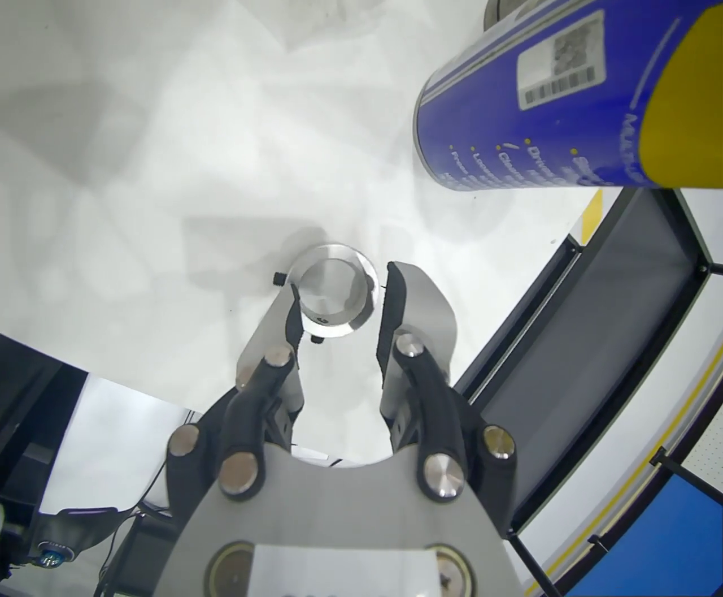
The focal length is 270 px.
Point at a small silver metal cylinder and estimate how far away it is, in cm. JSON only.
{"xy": [333, 294], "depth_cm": 15.3}
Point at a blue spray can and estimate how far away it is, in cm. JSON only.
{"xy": [536, 108], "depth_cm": 7.1}
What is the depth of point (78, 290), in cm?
12.6
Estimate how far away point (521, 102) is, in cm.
7.4
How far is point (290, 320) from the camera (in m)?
0.11
